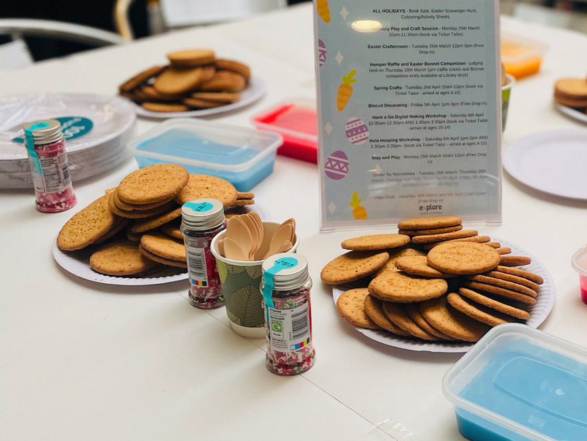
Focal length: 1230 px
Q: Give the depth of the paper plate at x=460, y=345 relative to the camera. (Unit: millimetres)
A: About 1089 mm from the camera.
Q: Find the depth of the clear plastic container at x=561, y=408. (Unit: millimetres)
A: The clear plastic container at x=561, y=408 sits about 991 mm away.
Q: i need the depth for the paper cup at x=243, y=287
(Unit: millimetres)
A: I'd estimate 1093 mm.
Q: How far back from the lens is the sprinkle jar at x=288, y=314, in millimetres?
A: Somewhere near 1034 mm.
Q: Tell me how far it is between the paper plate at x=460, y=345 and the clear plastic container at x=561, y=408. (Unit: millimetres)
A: Looks like 131 mm.
